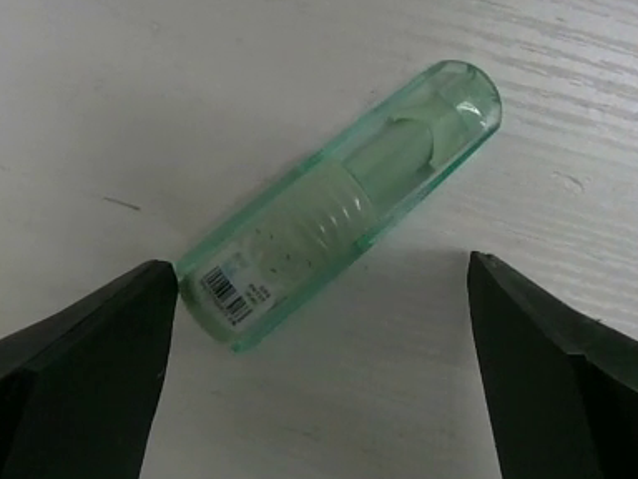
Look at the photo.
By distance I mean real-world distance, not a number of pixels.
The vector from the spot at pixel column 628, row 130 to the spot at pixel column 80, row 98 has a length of 13.0 cm.
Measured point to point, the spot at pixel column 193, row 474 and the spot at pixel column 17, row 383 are 9.8 cm apart.
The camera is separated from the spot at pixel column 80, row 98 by 16.0 cm.
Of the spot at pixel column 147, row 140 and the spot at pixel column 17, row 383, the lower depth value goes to the spot at pixel column 17, row 383.
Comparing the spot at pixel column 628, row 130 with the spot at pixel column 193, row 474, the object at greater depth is the spot at pixel column 193, row 474.
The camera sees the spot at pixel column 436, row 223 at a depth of 15.4 cm.
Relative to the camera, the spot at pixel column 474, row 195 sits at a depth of 15.2 cm.
